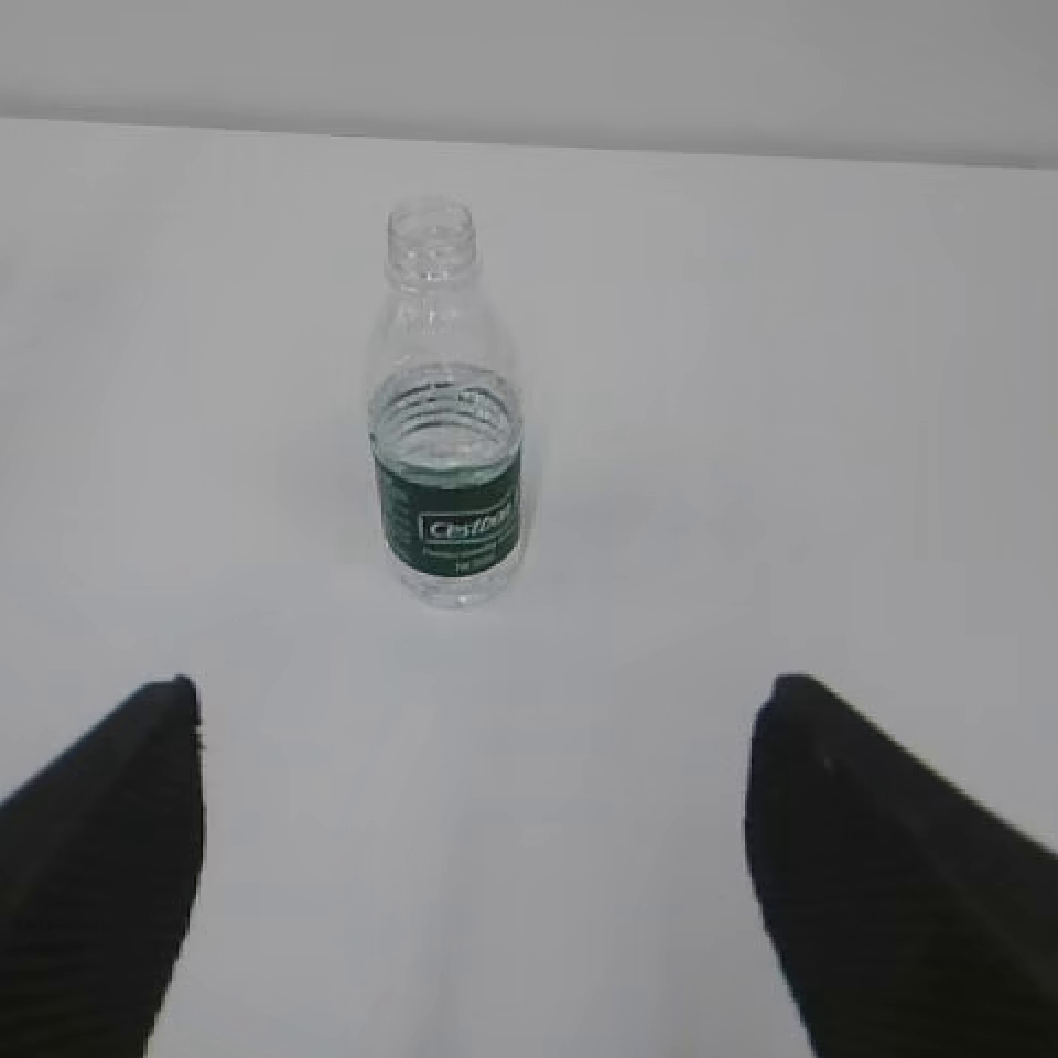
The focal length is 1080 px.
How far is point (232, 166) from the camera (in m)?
0.702
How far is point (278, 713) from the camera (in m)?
0.428
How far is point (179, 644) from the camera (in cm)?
45.2
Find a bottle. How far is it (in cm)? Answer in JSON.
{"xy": [446, 408], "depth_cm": 39.0}
